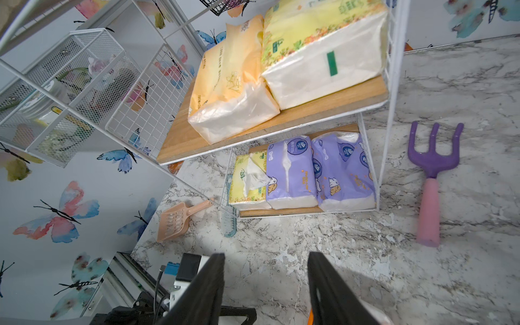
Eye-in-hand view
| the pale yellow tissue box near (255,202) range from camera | 38.2 cm. |
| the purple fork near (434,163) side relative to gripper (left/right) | Right. |
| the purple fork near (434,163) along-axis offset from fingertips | 22.4 cm. |
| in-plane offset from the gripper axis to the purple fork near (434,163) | 30.2 cm to the right; 5.7 cm down. |
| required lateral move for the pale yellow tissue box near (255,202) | Left. |
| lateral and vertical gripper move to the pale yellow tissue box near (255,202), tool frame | 1.5 cm to the left; 15.5 cm down. |
